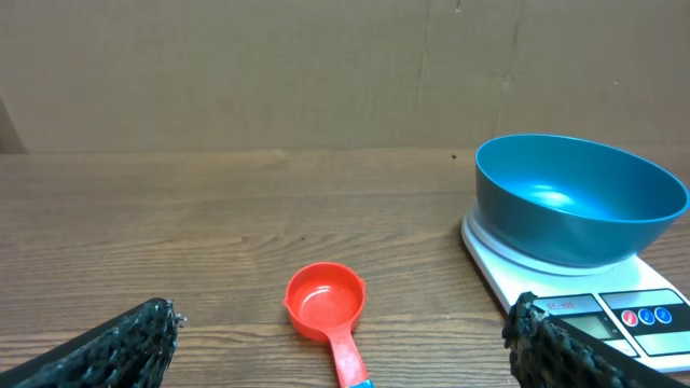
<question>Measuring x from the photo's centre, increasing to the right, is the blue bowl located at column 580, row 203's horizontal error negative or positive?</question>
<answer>positive</answer>
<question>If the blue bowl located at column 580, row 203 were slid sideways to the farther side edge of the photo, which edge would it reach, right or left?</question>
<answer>left</answer>
